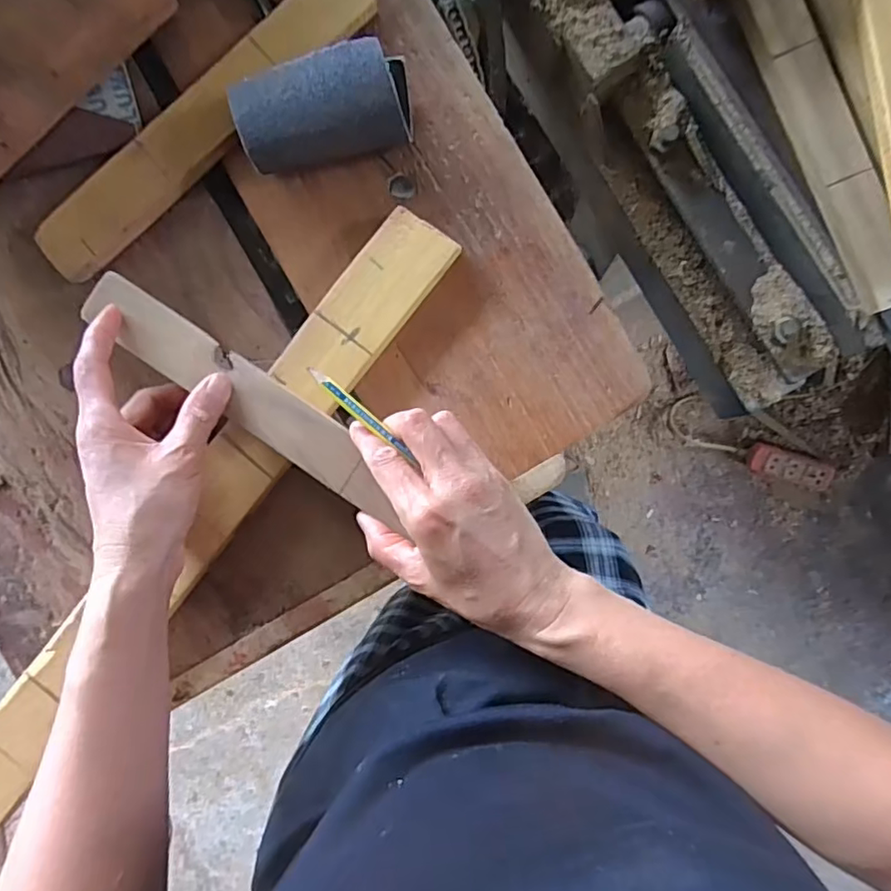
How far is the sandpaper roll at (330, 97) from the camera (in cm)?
38.0
